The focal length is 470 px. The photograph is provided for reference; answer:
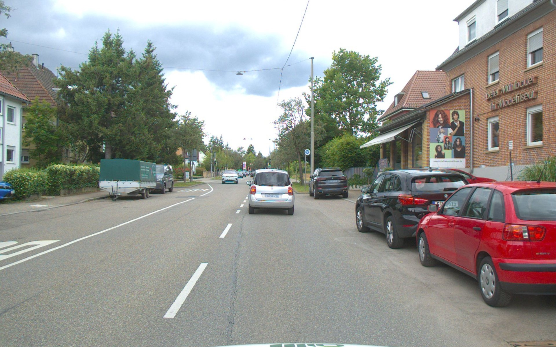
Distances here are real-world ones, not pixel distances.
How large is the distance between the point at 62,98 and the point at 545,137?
123ft

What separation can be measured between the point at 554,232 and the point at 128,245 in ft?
24.6

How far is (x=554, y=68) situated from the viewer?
18695 mm

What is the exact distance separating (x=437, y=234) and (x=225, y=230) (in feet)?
19.3

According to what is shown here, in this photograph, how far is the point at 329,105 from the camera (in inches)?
1789

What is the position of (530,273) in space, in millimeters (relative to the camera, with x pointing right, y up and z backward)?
(2699, -1062, -5079)

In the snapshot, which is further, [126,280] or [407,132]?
[407,132]

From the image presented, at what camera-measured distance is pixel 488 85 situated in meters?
24.1

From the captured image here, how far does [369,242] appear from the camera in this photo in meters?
10.4

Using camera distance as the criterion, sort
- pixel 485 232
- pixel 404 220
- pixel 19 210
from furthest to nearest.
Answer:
pixel 19 210 → pixel 404 220 → pixel 485 232

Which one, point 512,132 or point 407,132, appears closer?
point 512,132

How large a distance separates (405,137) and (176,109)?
113 ft

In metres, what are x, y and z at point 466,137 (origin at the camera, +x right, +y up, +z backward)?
(10.19, 1.75, -25.97)

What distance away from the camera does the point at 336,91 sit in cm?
4590

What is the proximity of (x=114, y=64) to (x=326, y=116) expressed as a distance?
2006 centimetres

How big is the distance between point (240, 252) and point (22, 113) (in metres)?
33.5

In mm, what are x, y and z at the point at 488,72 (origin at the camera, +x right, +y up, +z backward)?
(10696, 4884, -24336)

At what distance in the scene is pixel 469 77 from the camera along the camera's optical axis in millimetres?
26402

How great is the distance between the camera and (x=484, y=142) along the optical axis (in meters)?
24.6

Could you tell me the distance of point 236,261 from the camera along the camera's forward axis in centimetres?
785

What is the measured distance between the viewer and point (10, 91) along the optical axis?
33.7m

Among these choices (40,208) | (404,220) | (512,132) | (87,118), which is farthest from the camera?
(87,118)

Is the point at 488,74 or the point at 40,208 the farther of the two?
the point at 488,74
